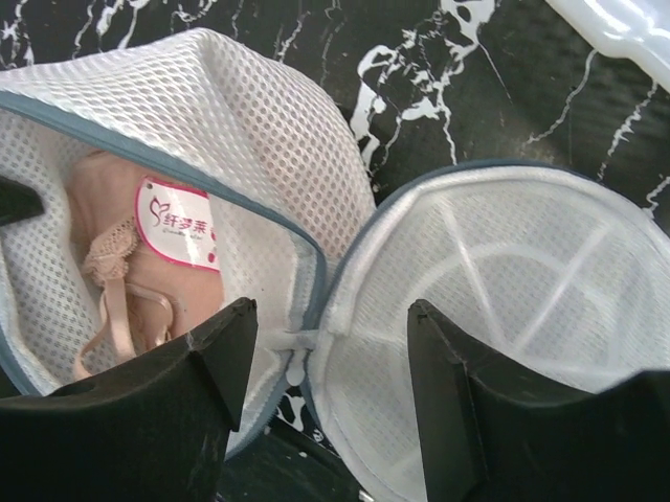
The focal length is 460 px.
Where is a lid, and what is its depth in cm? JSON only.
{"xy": [536, 283], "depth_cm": 18.4}
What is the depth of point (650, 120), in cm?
19.0
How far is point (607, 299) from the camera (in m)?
0.183
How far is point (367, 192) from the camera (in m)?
0.208
